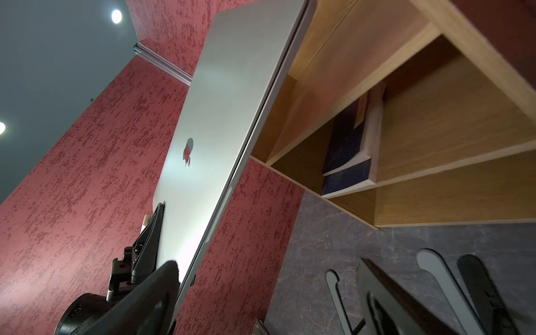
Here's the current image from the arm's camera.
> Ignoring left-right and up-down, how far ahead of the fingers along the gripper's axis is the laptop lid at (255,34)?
Approx. 4.7 inches
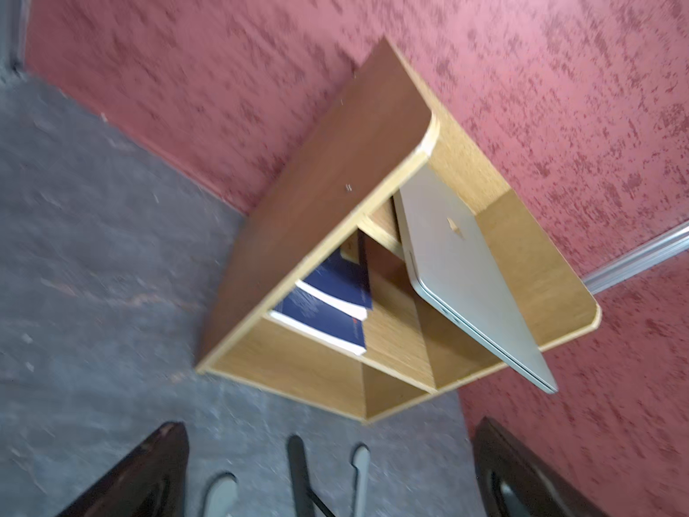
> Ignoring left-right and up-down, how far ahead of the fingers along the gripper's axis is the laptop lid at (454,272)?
Approx. 7.1 inches
